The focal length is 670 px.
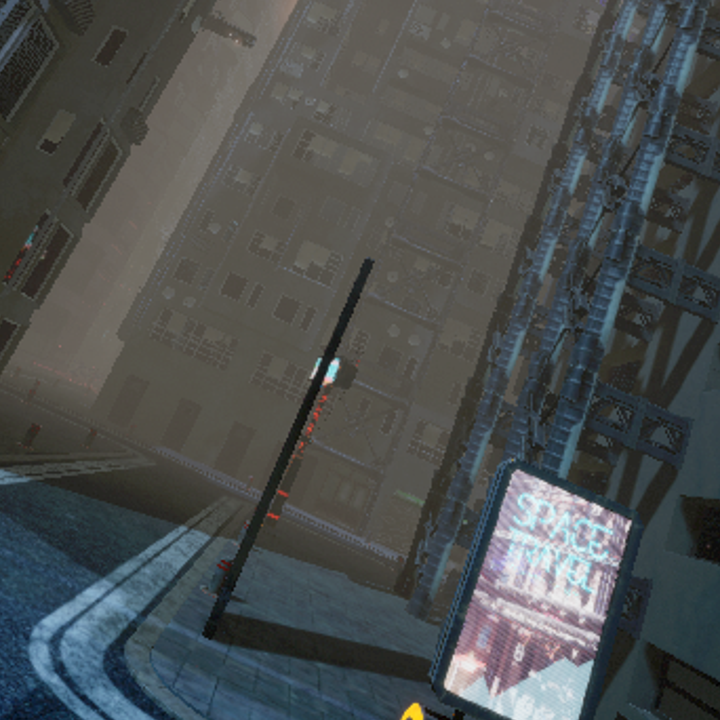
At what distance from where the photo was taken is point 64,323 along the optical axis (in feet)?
190

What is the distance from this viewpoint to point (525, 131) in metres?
37.4

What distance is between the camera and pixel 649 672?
12613mm

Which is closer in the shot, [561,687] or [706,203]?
[561,687]

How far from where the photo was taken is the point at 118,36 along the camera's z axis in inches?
708

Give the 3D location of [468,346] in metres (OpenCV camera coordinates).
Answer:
(6.13, -1.13, 38.83)

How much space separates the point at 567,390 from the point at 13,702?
10.1 m

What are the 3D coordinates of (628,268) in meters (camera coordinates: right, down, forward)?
(5.37, -1.94, 13.49)

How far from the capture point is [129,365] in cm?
3535

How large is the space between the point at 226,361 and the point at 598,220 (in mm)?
25132

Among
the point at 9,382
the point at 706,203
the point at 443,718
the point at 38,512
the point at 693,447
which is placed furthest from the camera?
the point at 9,382

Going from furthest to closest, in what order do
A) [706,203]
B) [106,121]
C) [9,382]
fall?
1. [9,382]
2. [106,121]
3. [706,203]

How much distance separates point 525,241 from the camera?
73.7 feet

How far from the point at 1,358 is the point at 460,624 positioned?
16.5m

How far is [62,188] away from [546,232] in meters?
13.9

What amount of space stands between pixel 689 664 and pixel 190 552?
8.80m

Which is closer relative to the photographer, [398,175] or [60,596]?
[60,596]

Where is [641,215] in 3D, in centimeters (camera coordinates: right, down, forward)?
(578, -306, 1366)

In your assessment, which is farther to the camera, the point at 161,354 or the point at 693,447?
the point at 161,354

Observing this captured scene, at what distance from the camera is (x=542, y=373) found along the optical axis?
15.7 metres

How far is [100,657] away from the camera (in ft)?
24.1

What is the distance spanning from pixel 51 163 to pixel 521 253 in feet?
48.5

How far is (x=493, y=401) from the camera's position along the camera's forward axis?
756 inches
